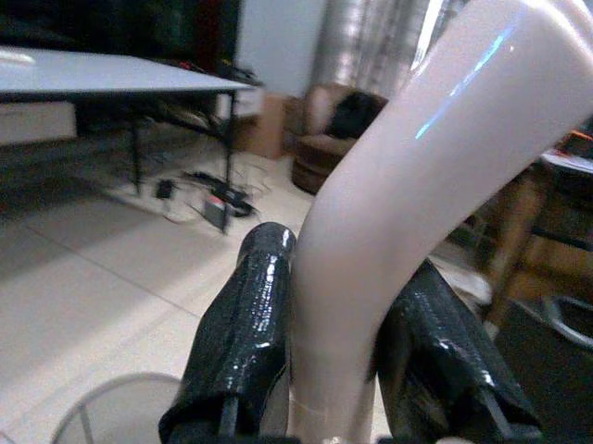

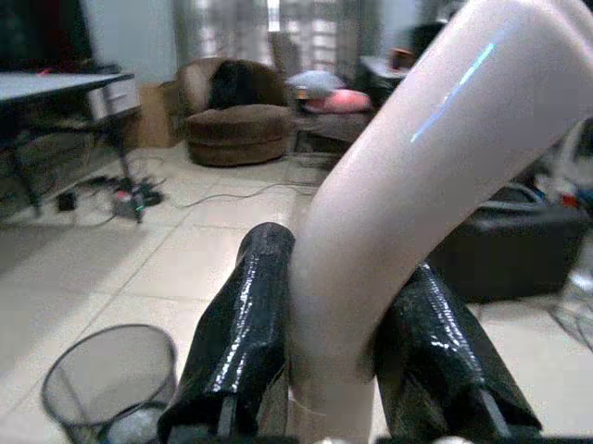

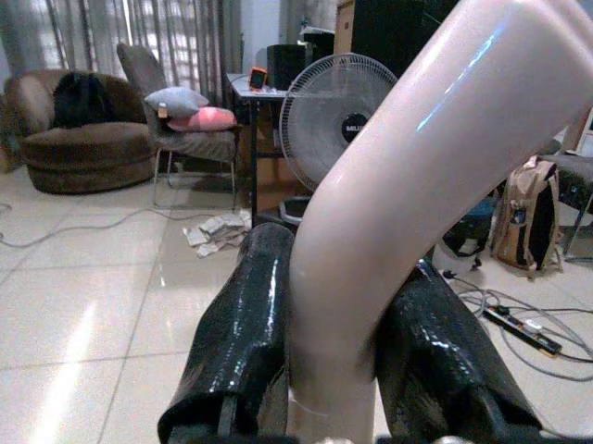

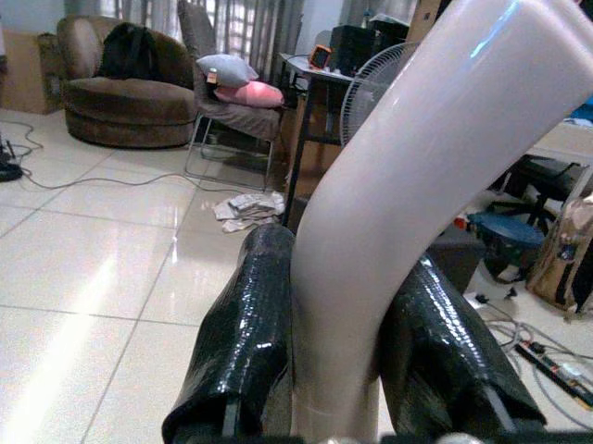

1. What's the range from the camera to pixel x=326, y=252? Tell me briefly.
It's roughly 2.6 inches from the lens.
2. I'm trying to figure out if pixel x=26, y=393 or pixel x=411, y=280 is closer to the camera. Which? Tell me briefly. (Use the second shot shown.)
Pixel x=411, y=280, I think.
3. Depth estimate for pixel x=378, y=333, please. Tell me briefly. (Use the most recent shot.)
That's 2.7 inches.
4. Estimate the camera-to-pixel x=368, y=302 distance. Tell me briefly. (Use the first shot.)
It's about 2.6 inches away.
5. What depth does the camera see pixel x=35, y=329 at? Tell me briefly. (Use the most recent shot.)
It's 35.6 inches away.
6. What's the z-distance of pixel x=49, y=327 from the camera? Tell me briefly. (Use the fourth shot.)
Roughly 36.1 inches.
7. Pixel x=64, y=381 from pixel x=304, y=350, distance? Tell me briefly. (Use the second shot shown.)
33.3 inches or so.
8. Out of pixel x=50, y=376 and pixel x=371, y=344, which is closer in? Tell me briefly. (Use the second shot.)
pixel x=371, y=344
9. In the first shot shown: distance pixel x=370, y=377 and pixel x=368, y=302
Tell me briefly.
approx 0.8 inches
